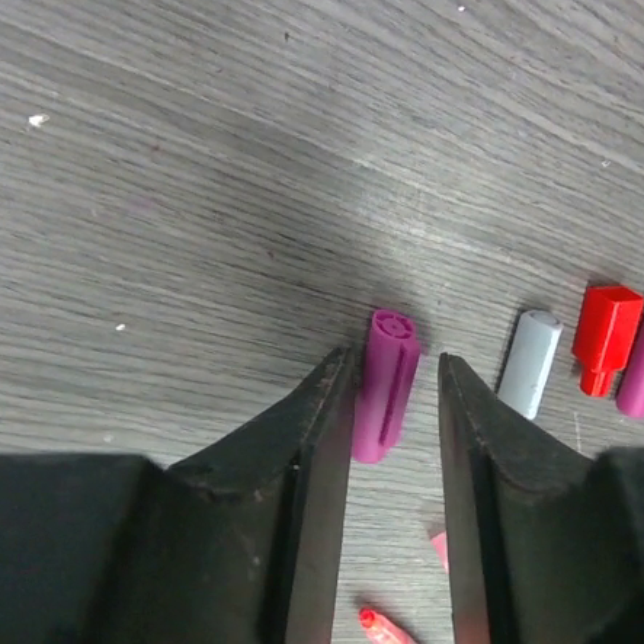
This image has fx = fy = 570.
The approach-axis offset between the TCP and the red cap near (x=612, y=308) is 0.02 m.
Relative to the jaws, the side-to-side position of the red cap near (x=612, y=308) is 0.06 m to the right.
